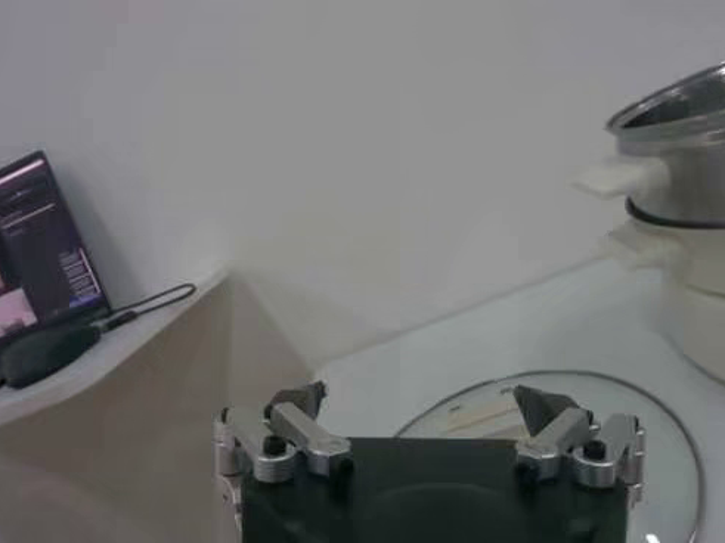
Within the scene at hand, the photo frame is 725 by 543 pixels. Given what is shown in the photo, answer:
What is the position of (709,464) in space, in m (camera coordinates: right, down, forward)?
(0.234, 0.130, 0.306)

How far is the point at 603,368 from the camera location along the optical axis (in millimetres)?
450

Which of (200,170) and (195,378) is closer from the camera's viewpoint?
(200,170)

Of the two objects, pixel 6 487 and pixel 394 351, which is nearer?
pixel 394 351

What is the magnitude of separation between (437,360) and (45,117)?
67.0 centimetres

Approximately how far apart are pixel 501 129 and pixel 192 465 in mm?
764

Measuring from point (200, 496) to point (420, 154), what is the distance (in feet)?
2.363

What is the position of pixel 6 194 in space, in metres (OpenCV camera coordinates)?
(-0.537, -0.117, 0.777)

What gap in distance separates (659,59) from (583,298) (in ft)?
1.048

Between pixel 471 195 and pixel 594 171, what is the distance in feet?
1.011

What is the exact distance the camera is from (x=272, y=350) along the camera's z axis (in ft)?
2.628

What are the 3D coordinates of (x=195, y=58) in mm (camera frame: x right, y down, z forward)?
(-228, -294, 688)

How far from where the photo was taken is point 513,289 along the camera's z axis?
704 mm

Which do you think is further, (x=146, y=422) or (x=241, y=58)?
(x=146, y=422)

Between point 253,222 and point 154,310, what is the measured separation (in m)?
0.190

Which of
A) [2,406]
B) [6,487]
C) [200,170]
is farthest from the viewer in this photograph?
[6,487]

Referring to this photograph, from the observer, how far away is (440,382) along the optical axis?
0.568 metres

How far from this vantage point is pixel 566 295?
619 mm

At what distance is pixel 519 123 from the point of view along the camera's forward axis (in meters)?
0.638

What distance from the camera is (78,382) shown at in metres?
0.468

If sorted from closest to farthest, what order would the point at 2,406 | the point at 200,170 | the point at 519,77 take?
the point at 2,406 → the point at 519,77 → the point at 200,170

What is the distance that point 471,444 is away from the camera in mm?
159

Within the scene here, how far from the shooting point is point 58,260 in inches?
30.71
